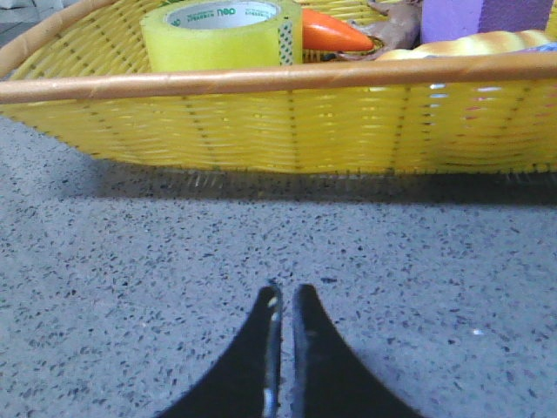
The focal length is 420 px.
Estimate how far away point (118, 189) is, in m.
0.24
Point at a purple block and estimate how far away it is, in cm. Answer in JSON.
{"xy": [479, 16], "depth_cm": 27.5}
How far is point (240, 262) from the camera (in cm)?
18.6
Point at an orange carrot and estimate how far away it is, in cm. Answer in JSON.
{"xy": [335, 33], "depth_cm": 33.0}
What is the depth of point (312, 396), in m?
0.07
